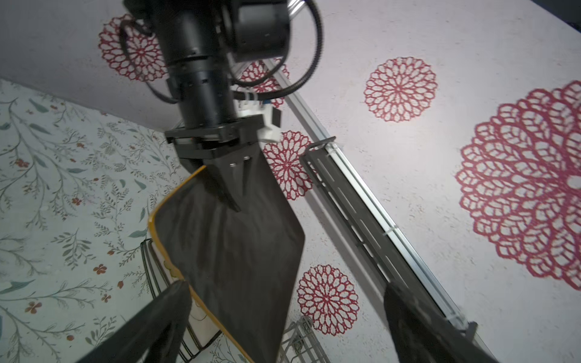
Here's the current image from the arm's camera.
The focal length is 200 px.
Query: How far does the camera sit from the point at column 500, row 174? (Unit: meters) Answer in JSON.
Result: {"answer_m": 0.446}
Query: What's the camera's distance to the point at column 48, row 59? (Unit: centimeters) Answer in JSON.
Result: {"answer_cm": 46.4}
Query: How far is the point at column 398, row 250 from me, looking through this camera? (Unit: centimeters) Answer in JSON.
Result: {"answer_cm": 47.9}
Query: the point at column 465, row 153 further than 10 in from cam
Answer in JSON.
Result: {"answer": true}
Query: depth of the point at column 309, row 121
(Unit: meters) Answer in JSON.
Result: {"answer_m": 0.599}
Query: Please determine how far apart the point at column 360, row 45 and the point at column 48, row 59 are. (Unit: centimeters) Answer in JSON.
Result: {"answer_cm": 77.8}
